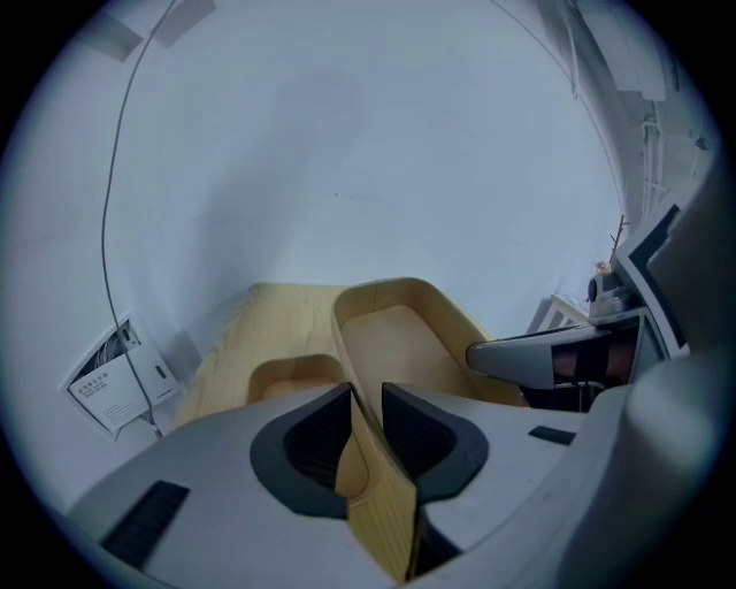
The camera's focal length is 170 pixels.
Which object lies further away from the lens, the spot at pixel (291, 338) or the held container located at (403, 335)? The spot at pixel (291, 338), it's more distant.
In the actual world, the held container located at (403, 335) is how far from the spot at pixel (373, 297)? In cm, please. Estimated: 5 cm.
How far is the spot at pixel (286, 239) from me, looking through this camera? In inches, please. 16 in, roughly.
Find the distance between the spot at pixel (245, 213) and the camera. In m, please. About 0.34 m.
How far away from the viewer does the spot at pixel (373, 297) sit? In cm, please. I'd estimate 17 cm.
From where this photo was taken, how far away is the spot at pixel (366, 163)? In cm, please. Roughly 36 cm.
